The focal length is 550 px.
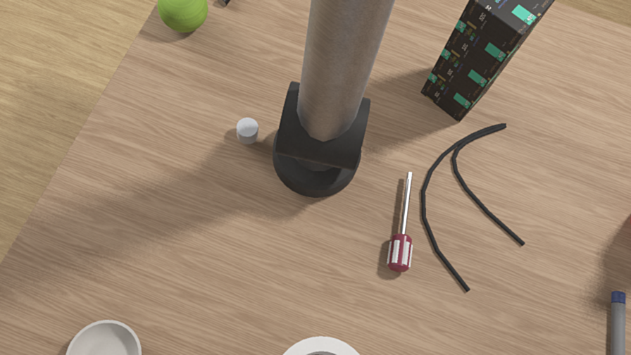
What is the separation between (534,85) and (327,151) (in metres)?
0.364

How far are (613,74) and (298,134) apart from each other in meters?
0.507

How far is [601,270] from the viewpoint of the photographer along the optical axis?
0.688 metres

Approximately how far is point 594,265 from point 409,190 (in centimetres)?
24.9

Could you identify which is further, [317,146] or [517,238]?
[517,238]

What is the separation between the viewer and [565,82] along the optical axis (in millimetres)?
786

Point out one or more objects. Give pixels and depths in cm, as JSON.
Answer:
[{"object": "cylinder", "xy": [247, 130], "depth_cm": 68.9}, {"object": "screwdriver", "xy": [401, 239], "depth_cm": 65.2}]

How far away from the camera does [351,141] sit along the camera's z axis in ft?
1.913

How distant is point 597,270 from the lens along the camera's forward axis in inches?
27.06

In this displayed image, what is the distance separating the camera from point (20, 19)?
1552mm

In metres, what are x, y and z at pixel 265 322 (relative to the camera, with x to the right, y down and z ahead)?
(-0.057, 0.164, 0.628)

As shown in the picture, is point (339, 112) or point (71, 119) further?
point (71, 119)

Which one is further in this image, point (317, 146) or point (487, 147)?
point (487, 147)

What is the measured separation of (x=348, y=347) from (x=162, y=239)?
9.81 inches

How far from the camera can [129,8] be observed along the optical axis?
5.246ft

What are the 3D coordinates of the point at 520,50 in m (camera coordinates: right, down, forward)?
(0.295, -0.183, 0.799)

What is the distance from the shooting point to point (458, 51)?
2.122 ft

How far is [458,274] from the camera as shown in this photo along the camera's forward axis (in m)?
0.664
